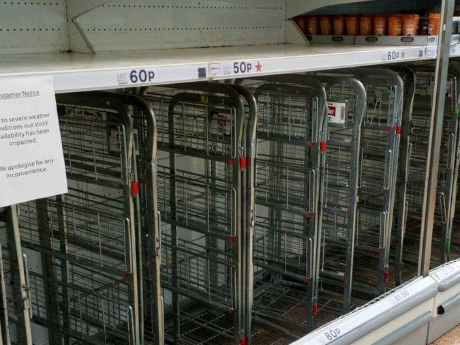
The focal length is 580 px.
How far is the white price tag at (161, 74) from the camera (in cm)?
164.7
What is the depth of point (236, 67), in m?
1.861
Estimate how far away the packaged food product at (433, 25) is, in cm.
269.5
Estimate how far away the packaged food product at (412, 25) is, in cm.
269.7
